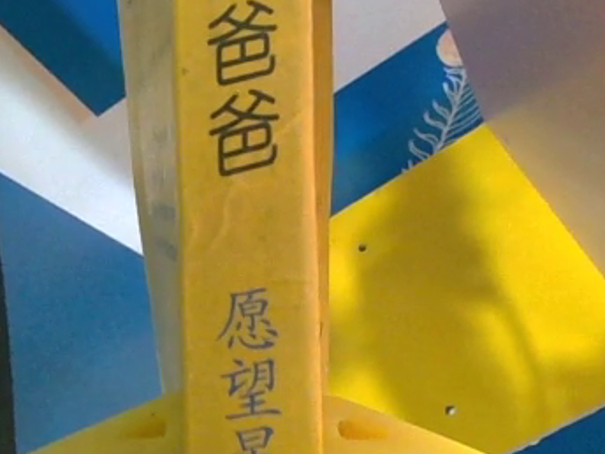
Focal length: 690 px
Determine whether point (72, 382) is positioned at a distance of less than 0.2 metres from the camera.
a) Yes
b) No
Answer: b)
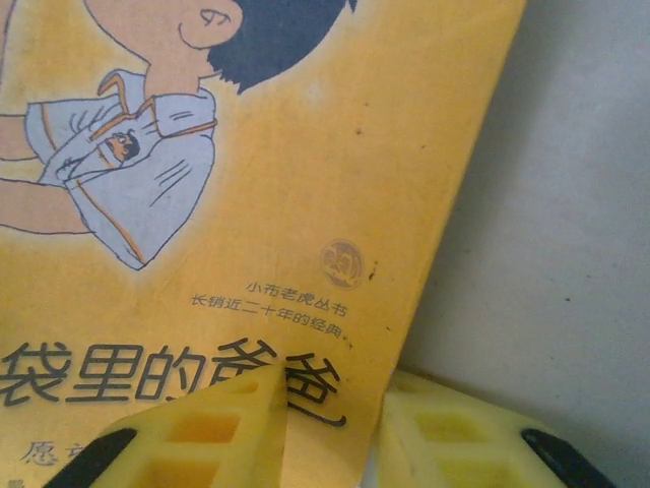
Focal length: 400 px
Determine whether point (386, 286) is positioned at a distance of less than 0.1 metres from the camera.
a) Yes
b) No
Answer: a)
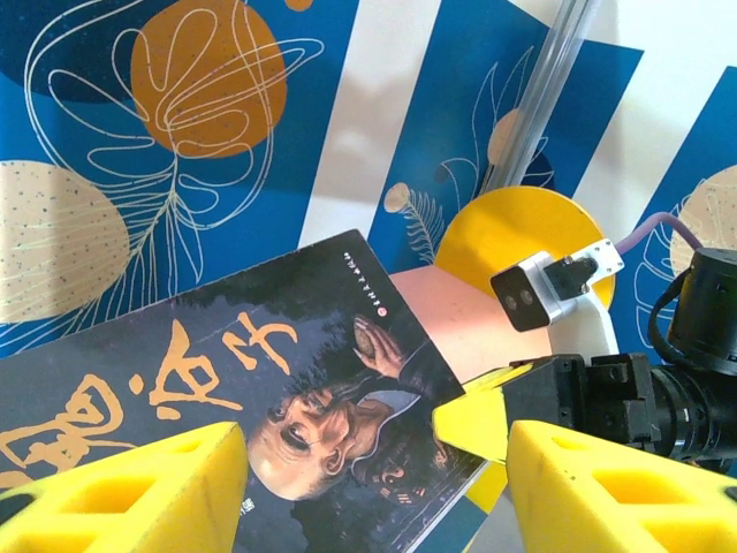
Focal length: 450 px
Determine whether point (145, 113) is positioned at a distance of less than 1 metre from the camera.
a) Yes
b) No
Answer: a)
